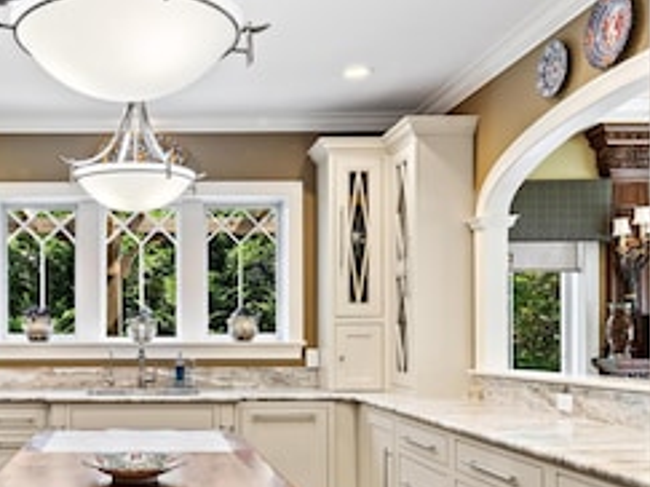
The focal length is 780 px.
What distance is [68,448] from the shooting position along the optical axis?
2646 millimetres

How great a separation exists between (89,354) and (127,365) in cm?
26

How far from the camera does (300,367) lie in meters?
5.23

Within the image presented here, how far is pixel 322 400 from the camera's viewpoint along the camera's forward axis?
15.1 feet

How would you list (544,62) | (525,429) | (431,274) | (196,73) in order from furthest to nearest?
(431,274)
(544,62)
(525,429)
(196,73)

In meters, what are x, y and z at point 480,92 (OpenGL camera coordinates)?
(0.78, 0.79, -4.77)

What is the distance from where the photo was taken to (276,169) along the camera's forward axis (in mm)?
5371

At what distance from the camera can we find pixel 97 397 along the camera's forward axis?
169 inches

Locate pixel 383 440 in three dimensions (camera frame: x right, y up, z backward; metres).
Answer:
(0.29, -1.06, -4.25)

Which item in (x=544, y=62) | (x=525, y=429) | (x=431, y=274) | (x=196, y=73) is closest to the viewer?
(x=196, y=73)

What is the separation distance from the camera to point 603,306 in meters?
6.38

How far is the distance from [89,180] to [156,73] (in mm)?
1221

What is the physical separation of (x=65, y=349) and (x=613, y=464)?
358 cm

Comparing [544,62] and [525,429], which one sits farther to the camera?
[544,62]

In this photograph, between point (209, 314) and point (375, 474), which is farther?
point (209, 314)

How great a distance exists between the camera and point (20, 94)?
14.7 feet

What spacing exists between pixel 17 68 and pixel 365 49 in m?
1.79

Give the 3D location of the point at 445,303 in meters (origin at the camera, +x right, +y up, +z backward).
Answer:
(0.64, -0.37, -4.76)

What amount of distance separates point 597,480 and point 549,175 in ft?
13.0

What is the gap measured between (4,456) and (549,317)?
4.51 metres

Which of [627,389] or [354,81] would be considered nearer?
[627,389]

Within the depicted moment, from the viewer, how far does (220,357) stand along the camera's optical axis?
16.8 ft

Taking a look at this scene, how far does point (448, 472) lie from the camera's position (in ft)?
11.2
